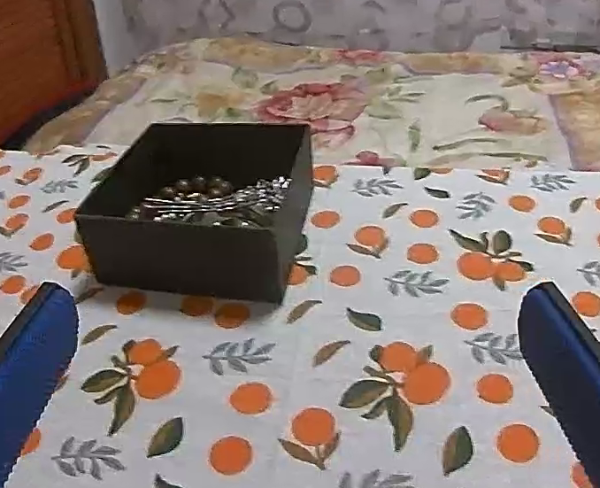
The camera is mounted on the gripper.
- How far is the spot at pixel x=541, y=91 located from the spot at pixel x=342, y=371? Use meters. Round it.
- 1.11 m.
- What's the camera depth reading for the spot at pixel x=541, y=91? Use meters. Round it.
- 1.16 m.
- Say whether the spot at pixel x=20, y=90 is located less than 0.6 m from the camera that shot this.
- No.
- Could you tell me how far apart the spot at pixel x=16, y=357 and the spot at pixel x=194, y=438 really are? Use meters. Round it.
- 0.19 m.
